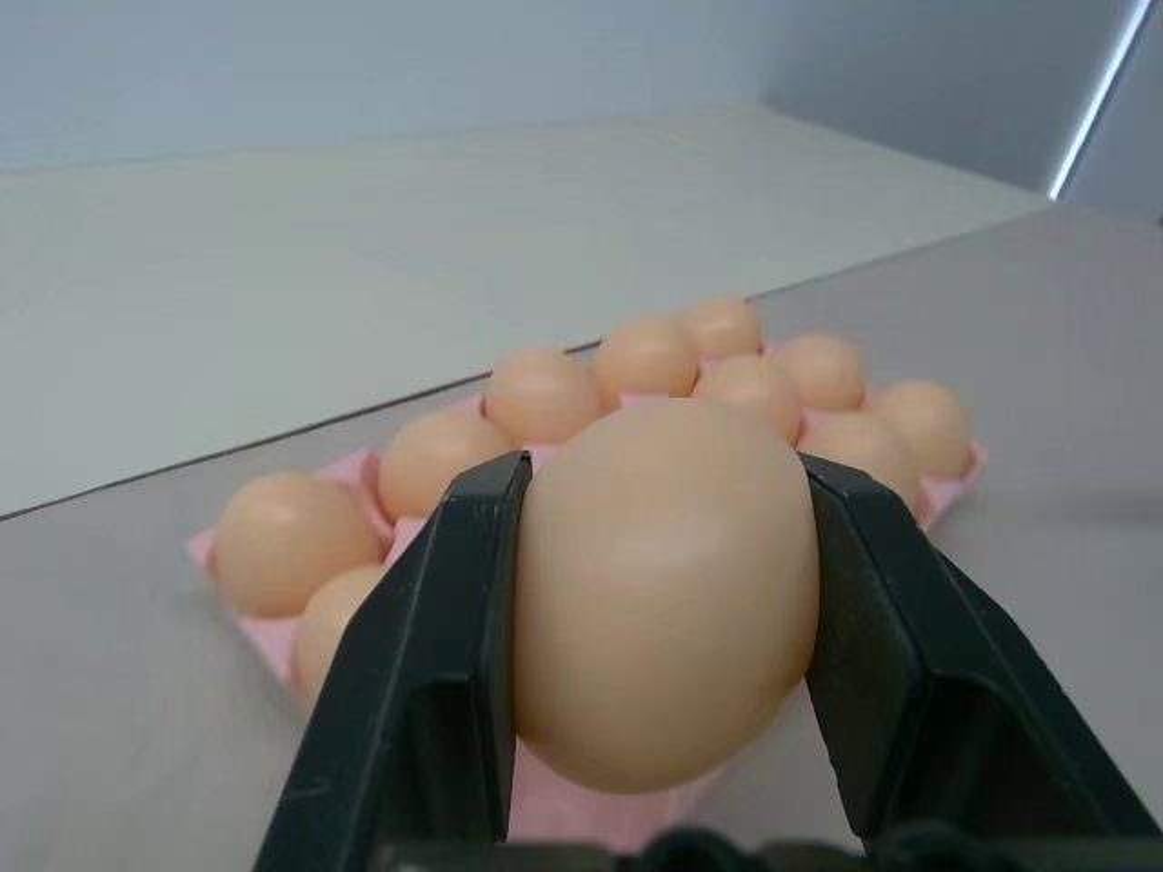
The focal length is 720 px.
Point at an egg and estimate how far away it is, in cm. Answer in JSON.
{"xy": [667, 600], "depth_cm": 7.4}
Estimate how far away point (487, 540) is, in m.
0.073
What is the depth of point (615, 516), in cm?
7.9
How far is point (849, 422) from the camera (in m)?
0.220
